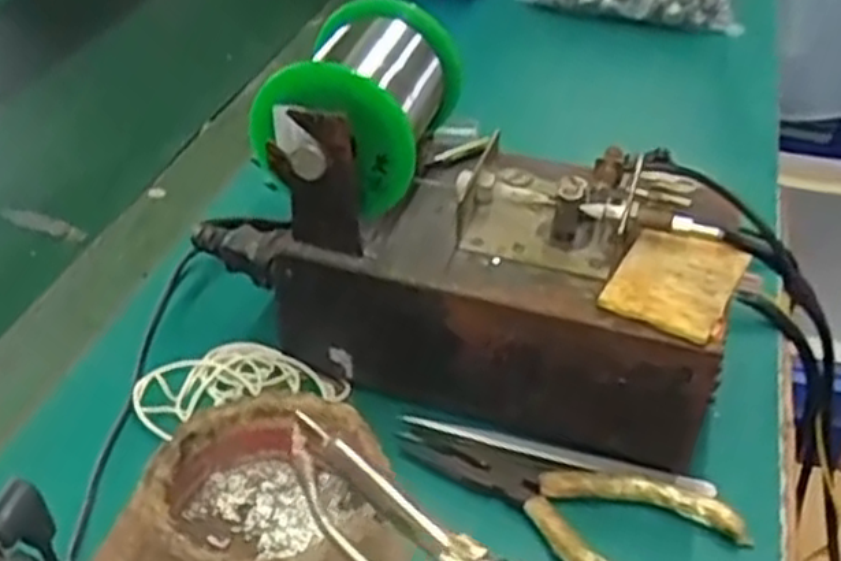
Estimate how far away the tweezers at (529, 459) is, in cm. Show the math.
Edge pixels: (400, 424), (714, 497)
Real span parallel to the image plane: about 13.0 cm
Span in the image = sqrt((714 - 400)^2 + (497 - 424)^2) = 322 px
Focal length: about 950 px
Distance from the camera = focal length * real span / span in the image = 950 * 13.0 / 322 = 38.4 cm
